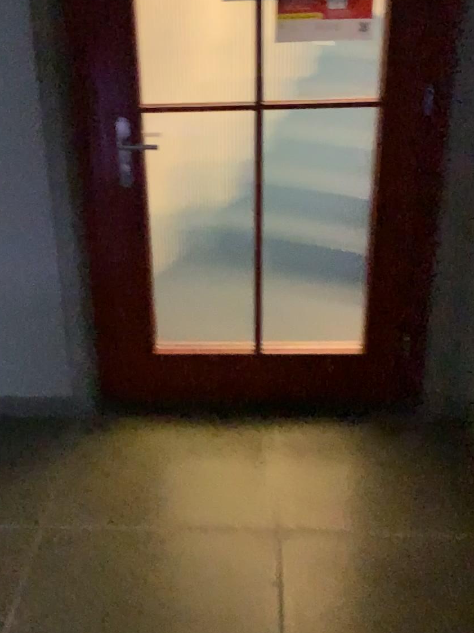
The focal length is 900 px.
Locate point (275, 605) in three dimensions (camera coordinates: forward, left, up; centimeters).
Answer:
(241, -10, -77)

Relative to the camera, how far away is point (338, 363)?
3.29 m

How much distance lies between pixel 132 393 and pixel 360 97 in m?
1.32

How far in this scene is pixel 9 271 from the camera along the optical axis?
3069mm

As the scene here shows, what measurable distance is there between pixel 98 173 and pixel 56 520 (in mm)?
1128

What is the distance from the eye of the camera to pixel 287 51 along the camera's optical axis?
280 centimetres

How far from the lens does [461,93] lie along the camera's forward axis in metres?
2.78

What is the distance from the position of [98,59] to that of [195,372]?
115cm

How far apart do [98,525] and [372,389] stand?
115 cm

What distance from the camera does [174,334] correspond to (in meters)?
3.74

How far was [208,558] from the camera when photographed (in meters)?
2.58

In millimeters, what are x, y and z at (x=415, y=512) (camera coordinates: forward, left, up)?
(2768, -540, -595)

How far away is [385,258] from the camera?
3081 millimetres

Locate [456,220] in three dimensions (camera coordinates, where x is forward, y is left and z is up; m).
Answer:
(2.96, -0.71, 0.31)

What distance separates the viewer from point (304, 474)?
9.70 feet

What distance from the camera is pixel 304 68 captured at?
9.28 ft
